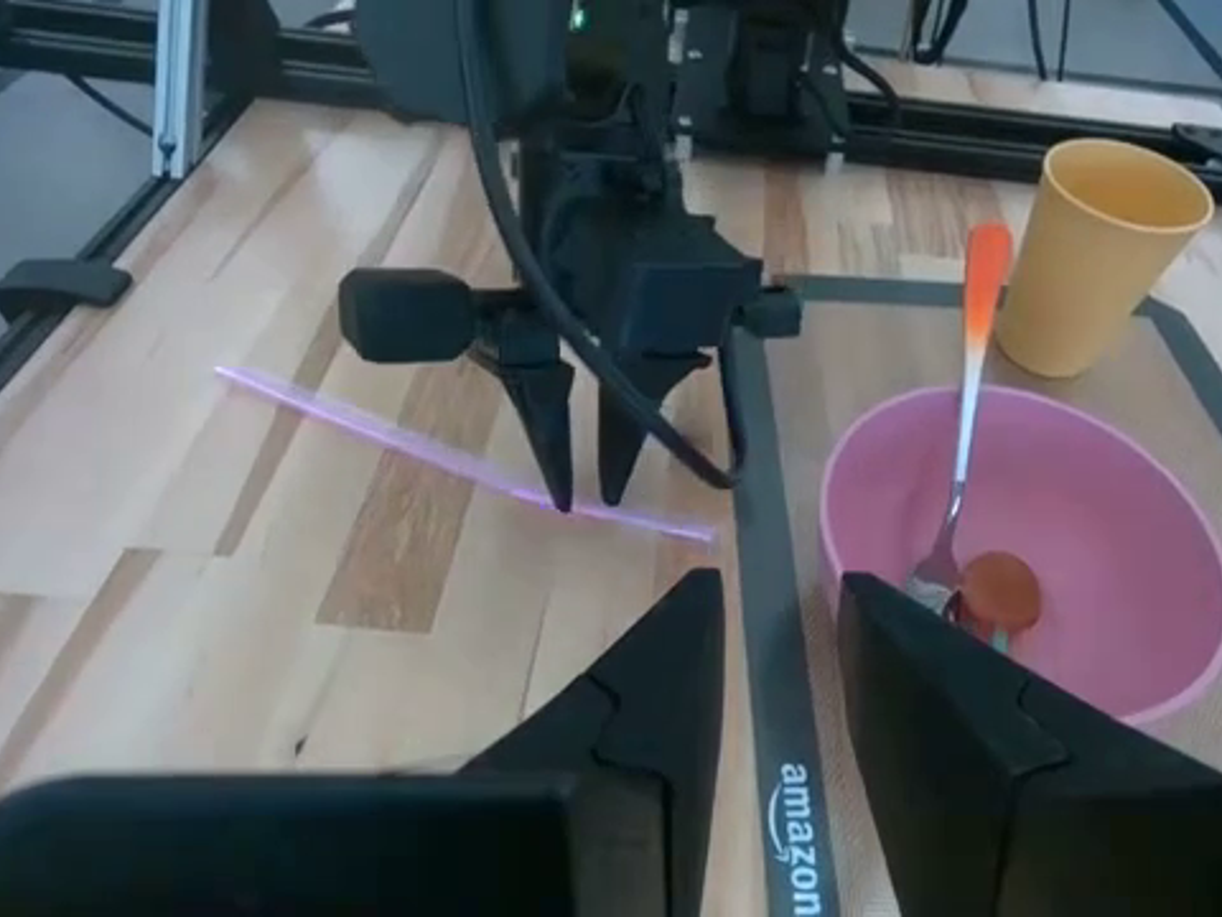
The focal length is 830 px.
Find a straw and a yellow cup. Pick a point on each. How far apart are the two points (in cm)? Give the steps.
Straw: pixel (372, 429), depth ≈ 39.5 cm
Yellow cup: pixel (1123, 230), depth ≈ 37.8 cm
Offset in the image plane ≈ 36.4 cm
Depth offset = 39.5 - 37.8 = 1.7 cm
Total distance = √(offset in the image plane² + depth offset²) = √(36.4² + 1.7²) = 36.4 cm
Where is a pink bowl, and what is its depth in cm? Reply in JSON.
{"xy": [1073, 505], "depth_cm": 35.0}
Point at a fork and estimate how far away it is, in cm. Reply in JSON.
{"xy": [983, 271], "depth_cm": 34.1}
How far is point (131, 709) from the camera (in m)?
0.298
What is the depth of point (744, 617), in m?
0.346
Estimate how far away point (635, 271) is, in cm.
26.0
